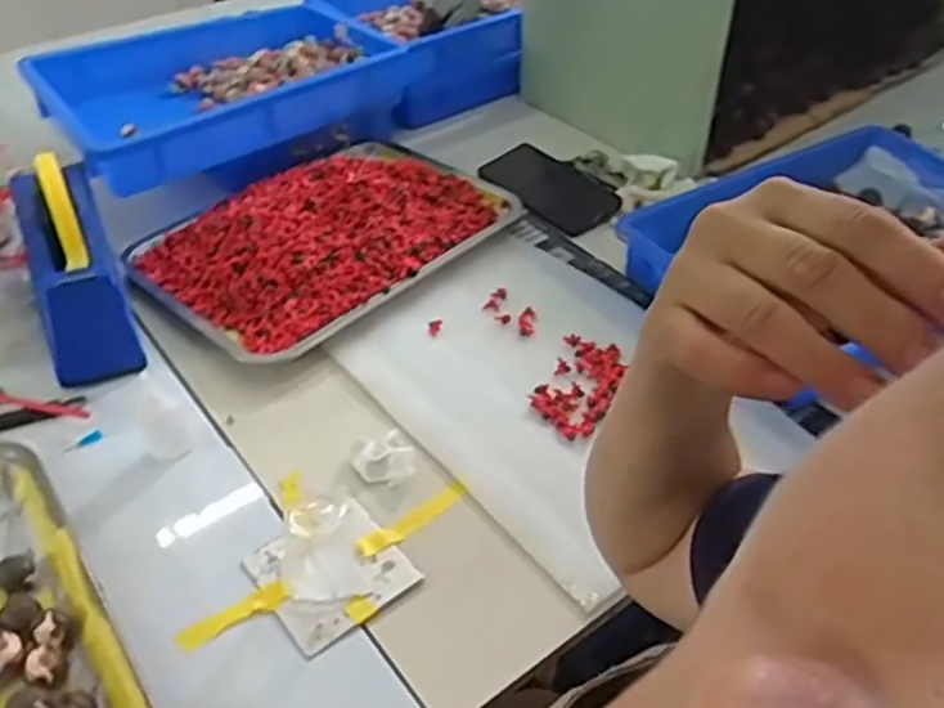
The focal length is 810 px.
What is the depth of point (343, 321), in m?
0.79
